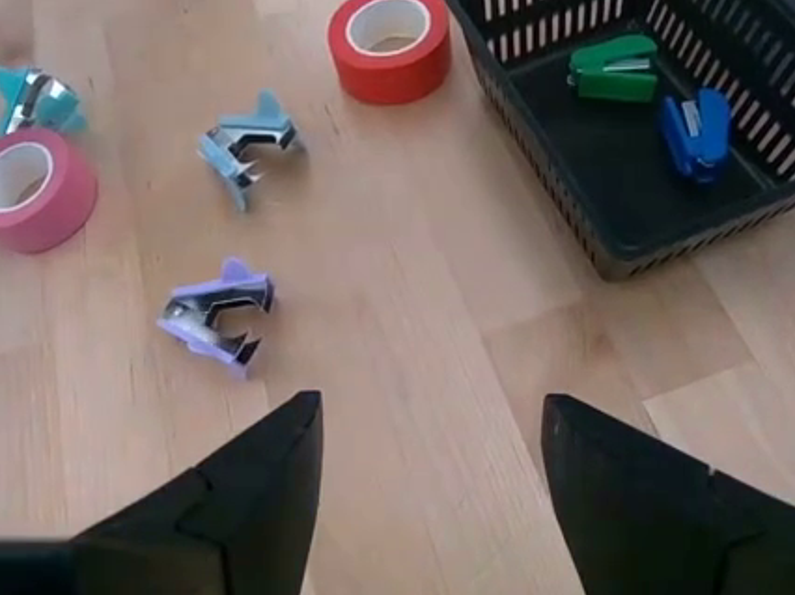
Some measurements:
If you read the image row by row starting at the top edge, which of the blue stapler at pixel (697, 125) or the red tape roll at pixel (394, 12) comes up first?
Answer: the red tape roll
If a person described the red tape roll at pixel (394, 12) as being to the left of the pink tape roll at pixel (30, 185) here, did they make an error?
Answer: yes
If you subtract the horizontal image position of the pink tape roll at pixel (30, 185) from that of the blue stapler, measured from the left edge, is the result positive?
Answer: yes
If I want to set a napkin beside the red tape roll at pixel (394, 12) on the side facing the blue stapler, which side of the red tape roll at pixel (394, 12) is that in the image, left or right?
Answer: right
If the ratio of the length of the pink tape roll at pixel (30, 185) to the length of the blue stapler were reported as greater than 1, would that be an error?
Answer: no
